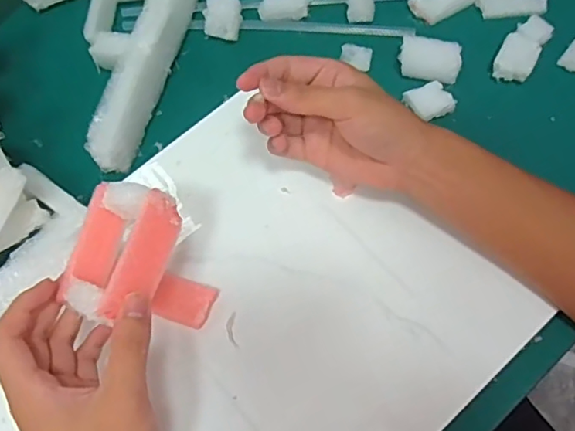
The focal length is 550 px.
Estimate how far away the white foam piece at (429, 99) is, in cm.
46.0
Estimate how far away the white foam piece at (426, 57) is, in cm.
47.5
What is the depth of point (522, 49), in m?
0.469
